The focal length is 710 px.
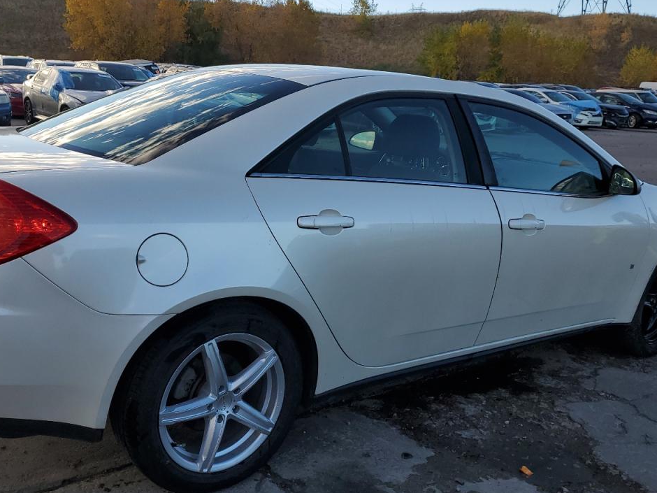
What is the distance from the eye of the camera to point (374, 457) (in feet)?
10.1

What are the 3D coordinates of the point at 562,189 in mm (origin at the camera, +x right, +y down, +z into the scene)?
(1210, -294, 3764)

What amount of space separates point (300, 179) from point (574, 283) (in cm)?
180

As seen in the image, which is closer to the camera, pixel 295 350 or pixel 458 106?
pixel 295 350

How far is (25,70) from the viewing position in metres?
24.3

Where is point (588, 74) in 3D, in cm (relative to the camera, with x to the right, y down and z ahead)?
(2566, -1702, 7191)

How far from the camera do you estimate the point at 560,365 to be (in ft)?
14.4

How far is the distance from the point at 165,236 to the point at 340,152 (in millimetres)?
917

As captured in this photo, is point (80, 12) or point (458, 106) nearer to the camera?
point (458, 106)

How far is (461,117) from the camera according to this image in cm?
343

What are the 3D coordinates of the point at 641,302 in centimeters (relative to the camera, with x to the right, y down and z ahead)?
(185, 33, 434)

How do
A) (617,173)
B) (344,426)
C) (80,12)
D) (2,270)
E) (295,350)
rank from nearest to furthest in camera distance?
(2,270) → (295,350) → (344,426) → (617,173) → (80,12)

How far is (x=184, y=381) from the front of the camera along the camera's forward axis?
259cm

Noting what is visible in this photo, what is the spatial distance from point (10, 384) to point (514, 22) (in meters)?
71.6

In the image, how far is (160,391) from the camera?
7.92 feet

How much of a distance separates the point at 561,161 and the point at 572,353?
1.39 m

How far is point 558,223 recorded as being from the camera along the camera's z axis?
11.8ft

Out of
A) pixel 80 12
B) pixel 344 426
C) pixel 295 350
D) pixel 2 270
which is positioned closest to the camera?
pixel 2 270

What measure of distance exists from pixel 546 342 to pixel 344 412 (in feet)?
3.90

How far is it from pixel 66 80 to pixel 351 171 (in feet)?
48.3

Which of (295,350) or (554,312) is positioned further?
(554,312)

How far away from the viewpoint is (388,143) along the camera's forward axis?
10.5ft

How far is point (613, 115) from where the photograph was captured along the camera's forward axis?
3419 centimetres
